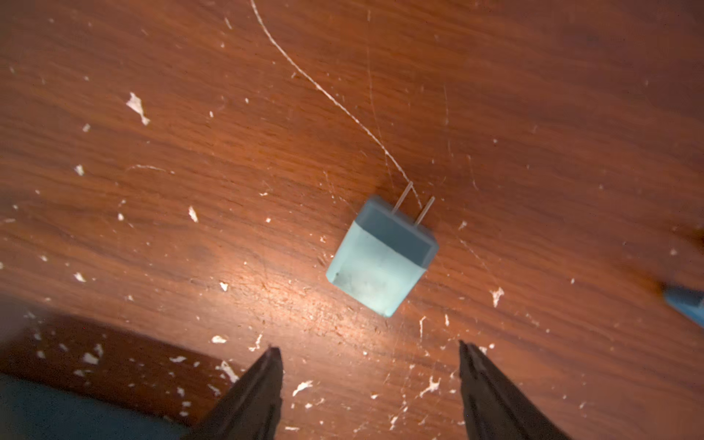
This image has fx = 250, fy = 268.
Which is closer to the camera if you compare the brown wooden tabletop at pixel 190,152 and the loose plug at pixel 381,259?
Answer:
loose plug
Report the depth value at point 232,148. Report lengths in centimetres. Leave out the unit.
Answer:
14.0
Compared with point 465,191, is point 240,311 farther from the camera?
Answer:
yes
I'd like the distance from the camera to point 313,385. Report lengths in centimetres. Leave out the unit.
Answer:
16.5
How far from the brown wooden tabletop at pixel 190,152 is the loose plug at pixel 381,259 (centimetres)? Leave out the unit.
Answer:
12.3
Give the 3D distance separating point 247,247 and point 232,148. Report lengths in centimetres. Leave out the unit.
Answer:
5.5
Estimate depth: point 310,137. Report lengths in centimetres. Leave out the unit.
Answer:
13.6
